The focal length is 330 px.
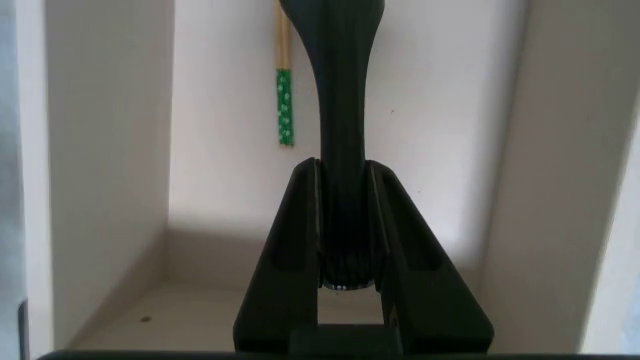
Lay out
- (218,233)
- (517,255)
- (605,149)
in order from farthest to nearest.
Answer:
(218,233) > (517,255) > (605,149)

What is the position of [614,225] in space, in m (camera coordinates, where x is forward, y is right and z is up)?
(0.171, 0.157, -0.024)

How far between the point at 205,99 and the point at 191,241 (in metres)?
0.15

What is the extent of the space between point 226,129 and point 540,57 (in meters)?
0.29

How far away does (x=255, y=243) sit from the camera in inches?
13.85

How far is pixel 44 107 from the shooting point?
19.8cm

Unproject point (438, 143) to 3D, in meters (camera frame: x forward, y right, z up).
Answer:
(0.324, 0.120, 0.036)

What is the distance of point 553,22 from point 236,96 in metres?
0.28

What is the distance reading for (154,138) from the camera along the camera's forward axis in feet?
1.02

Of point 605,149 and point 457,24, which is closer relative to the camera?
point 605,149

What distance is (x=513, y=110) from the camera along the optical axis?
292mm

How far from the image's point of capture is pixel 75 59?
21.5 cm

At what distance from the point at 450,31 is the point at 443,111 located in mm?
75

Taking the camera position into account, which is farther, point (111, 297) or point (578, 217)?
point (111, 297)

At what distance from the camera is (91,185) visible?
0.783 feet

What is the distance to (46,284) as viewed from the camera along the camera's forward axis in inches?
8.41

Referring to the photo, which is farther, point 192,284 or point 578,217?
point 192,284

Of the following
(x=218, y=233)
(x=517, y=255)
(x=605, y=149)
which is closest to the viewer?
(x=605, y=149)

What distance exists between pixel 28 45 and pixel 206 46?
0.16 metres

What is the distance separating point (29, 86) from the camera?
0.20 metres

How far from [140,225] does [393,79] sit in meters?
0.28

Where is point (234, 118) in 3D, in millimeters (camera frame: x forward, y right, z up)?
(339, -87, 64)

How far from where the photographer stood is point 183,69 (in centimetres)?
33.1
